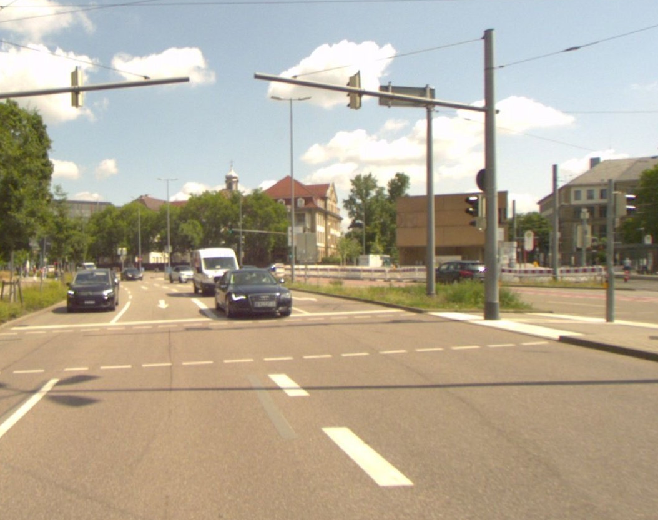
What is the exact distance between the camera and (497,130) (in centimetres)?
1592

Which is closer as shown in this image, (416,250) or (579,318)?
(579,318)

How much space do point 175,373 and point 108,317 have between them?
10.6 metres

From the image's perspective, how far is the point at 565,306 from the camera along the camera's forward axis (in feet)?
78.2

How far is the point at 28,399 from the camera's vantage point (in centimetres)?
695

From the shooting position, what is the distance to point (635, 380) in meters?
9.16

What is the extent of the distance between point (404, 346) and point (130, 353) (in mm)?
5518

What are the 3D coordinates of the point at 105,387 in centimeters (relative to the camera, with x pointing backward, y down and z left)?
(-775, 188, 328)

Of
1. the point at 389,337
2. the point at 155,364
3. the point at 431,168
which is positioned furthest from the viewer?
the point at 431,168

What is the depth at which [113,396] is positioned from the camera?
7.27 m

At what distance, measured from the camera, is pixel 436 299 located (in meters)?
21.2

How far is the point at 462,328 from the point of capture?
603 inches

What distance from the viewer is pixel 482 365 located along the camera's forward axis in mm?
10239

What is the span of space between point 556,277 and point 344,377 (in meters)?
32.1

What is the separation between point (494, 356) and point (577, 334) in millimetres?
3855

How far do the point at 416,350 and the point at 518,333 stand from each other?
352 cm

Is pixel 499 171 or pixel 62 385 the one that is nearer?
pixel 62 385

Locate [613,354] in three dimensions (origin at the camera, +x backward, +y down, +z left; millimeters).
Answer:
(-10783, 1545, -4292)

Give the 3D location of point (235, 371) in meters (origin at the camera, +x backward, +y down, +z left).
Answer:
(-9.29, 1.83, 1.59)

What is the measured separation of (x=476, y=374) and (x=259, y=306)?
315 inches

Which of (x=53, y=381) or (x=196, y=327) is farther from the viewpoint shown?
(x=196, y=327)

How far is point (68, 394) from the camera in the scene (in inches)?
286

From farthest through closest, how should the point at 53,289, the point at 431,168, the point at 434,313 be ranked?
the point at 53,289 → the point at 431,168 → the point at 434,313
